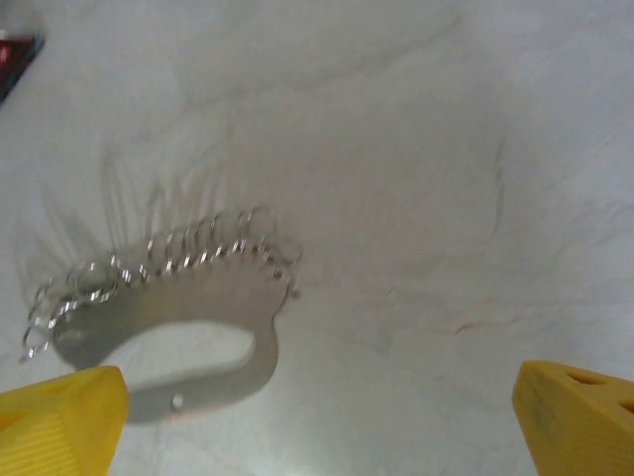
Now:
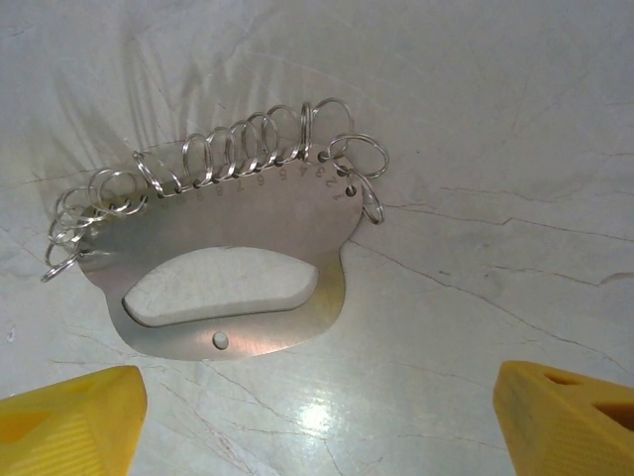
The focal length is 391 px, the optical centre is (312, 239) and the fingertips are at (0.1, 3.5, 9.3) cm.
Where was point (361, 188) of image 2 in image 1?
[285, 272]
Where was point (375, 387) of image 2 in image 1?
[305, 431]
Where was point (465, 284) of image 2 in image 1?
[365, 341]
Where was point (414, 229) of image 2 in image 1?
[325, 301]
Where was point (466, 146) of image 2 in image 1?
[357, 238]
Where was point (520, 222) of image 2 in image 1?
[399, 292]
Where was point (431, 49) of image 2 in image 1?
[329, 170]
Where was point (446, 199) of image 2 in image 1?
[346, 277]
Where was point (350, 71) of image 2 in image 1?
[274, 187]
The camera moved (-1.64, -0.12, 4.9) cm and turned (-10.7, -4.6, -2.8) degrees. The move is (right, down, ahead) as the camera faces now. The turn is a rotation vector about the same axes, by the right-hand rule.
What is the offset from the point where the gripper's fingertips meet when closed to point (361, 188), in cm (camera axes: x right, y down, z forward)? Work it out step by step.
Same point in image 1: (285, 272)
Lens distortion: small
Corrected for the turn = (285, 272) rotated by (10.7, 4.6, 2.8) degrees = (317, 198)
Disparity in x = 317 - 361 = -44 px
Pixels from centre = 317 - 312 = 5 px
Depth = (focal length × move right - pixels from centre × move ahead) / disparity = (391 × (-1.64) - 5 × 4.9) / (-44) = (-641.24 - 24.5) / (-44) = -665.74 / (-44) = 15.1 cm
Right of the camera = (x - centre x) × depth / focal length = (361 - 312) × 15.1 / 391 = 1.9 cm
Down from the camera = (y - centre y) × depth / focal length = (188 - 239) × 15.1 / 391 = -2.0 cm
From the fingertips = (right, down, depth) - fingertips = (1.9, -2.0, 15.1) - (0.1, 3.5, 9.3) = (1.8, -5.5, 5.8) cm
If I closed now, would that point be between the fingertips? no
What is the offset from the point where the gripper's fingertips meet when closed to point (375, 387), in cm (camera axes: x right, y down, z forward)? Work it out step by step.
Same point in image 1: (305, 431)
Lens distortion: small
Corrected for the turn = (305, 431) rotated by (10.7, 4.6, 2.8) degrees = (329, 347)
Disparity in x = 329 - 375 = -46 px
Pixels from centre = 329 - 312 = 17 px
Depth = (focal length × move right - pixels from centre × move ahead) / disparity = (391 × (-1.64) - 17 × 4.9) / (-46) = (-641.24 - 83.3) / (-46) = -724.54 / (-46) = 15.8 cm
Right of the camera = (x - centre x) × depth / focal length = (375 - 312) × 15.8 / 391 = 2.5 cm
Down from the camera = (y - centre y) × depth / focal length = (387 - 239) × 15.8 / 391 = 6.0 cm
From the fingertips = (right, down, depth) - fingertips = (2.5, 6.0, 15.8) - (0.1, 3.5, 9.3) = (2.4, 2.5, 6.5) cm
If I closed now, would that point be between the fingertips? no
